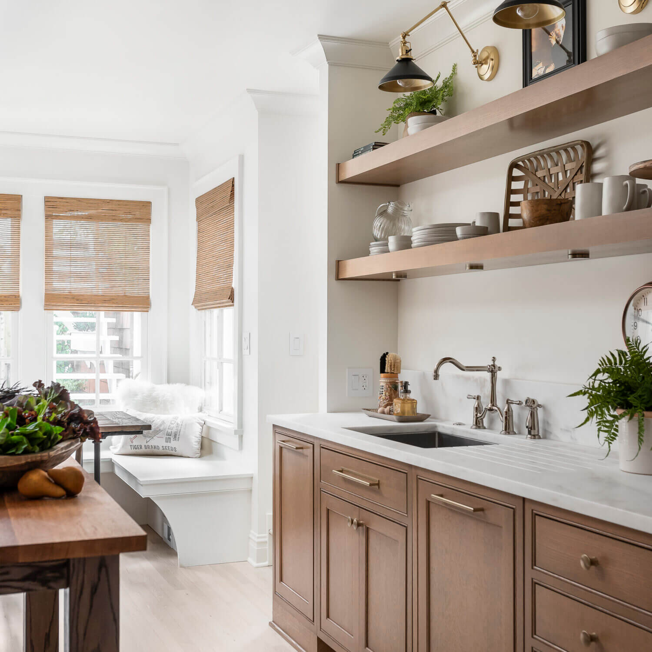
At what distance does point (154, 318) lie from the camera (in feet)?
17.3

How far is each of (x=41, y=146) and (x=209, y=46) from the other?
7.09 feet

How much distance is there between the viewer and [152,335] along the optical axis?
527cm

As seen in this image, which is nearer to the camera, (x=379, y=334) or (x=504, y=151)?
(x=504, y=151)

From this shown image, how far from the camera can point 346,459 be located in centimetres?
254

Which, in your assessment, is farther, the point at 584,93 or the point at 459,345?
the point at 459,345

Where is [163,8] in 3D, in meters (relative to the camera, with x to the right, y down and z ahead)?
(-0.68, -1.33, 2.97)

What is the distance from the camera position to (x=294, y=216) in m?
4.15

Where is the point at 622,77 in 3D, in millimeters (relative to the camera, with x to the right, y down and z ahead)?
(813, -680, 1935)

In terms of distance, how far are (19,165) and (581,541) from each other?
4.68m

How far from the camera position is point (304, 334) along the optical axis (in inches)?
163

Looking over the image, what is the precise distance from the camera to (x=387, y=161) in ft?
9.77

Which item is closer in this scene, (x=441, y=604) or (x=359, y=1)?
(x=441, y=604)

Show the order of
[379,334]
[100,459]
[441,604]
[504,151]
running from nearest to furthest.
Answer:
[441,604] < [504,151] < [379,334] < [100,459]

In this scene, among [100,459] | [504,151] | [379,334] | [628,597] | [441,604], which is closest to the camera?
[628,597]

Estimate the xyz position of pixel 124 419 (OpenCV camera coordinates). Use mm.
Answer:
(-1168, 543, 4094)

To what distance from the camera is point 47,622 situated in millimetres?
2033

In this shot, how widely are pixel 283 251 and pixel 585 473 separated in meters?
2.62

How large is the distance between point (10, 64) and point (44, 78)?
0.22 m

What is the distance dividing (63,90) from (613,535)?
3.76 m

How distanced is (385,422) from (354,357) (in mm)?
541

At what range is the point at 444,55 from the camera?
3135 millimetres

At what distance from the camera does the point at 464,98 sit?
9.84 feet
